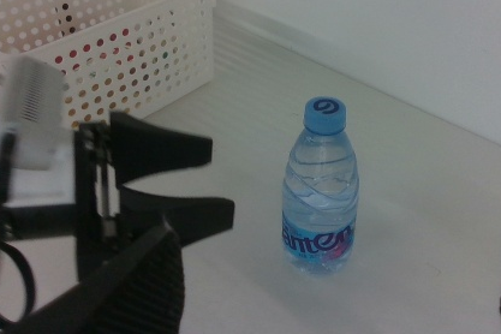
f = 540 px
**Does a 7 centimetres opening suffice to grasp the blue cap across its width? True or false?**
true

**Does a 14 centimetres opening suffice to grasp the bottle located at (320, 190) across its width? True or false?**
true

**Depth to the blue cap, please. No need to be exact. Say it as you would aloud.**
forty centimetres

**How far is the blue cap located at (324, 107) to the bottle located at (320, 190)? No need to be exact. Say it as you would aloud.**
seven centimetres

